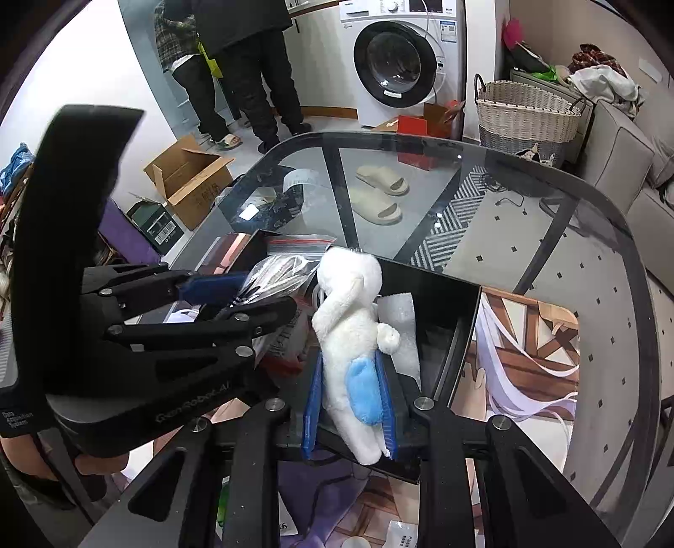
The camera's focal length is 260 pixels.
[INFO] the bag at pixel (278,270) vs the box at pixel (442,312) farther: box
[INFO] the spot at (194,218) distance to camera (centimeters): 103.2
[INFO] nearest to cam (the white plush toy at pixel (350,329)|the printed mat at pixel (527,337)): white plush toy
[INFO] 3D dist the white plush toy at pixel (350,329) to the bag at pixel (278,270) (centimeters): 7.0
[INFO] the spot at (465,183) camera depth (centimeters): 34.9
